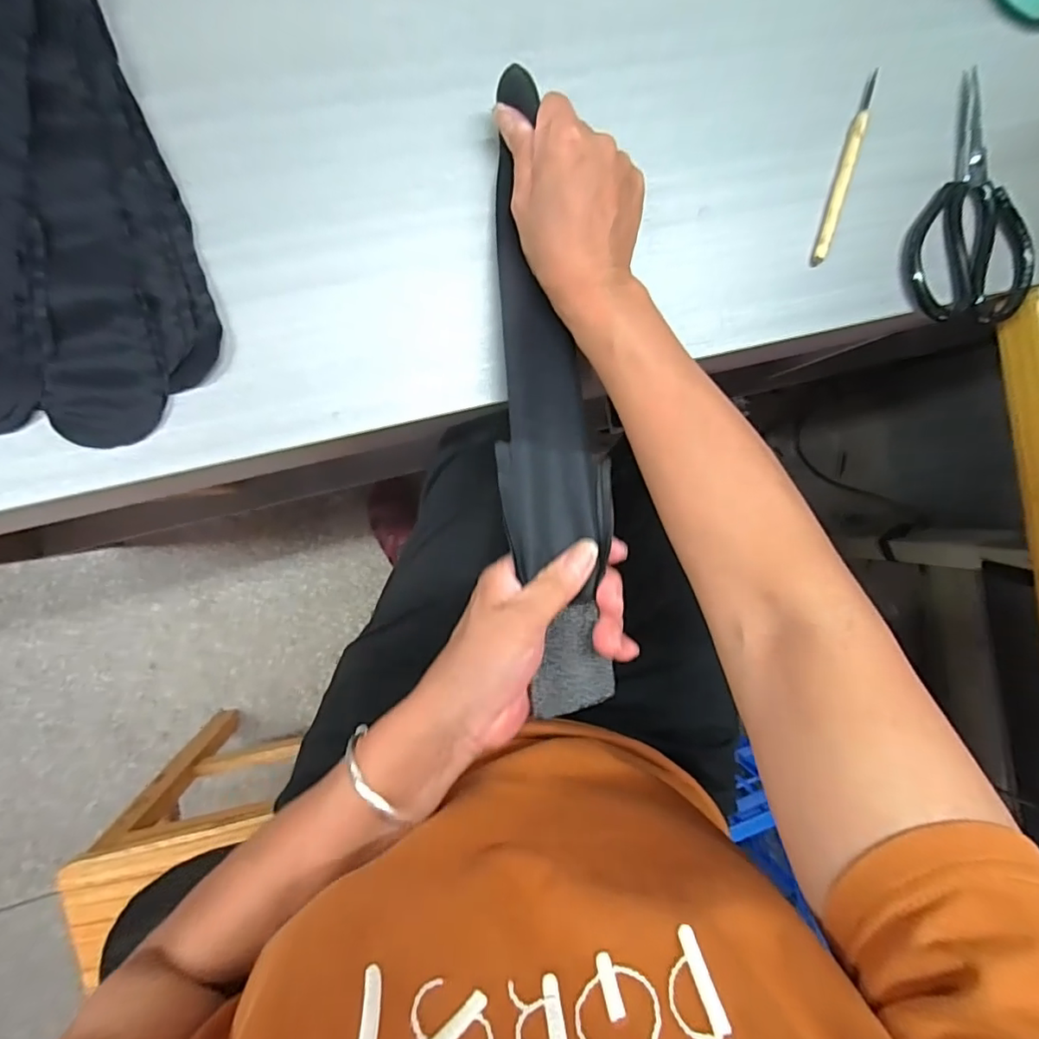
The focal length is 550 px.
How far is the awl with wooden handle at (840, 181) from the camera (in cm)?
40.0
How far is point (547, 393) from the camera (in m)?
0.308
